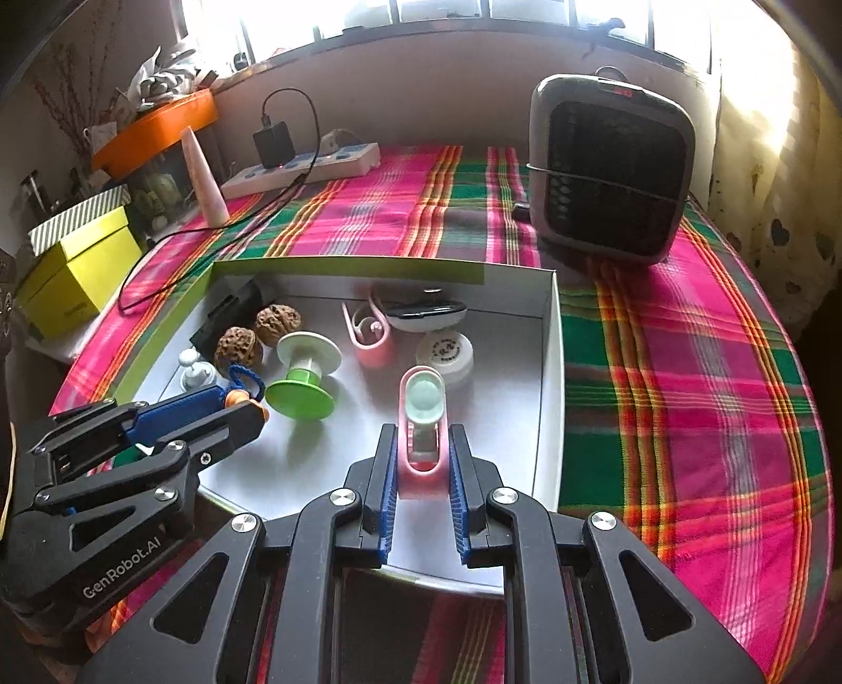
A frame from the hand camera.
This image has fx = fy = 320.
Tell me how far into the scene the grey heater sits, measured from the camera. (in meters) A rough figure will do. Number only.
0.14
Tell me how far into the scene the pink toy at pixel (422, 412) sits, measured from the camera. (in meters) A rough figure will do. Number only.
0.11
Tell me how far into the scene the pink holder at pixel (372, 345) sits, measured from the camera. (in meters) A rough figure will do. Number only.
0.16
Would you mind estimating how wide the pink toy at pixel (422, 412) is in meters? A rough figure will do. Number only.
0.02
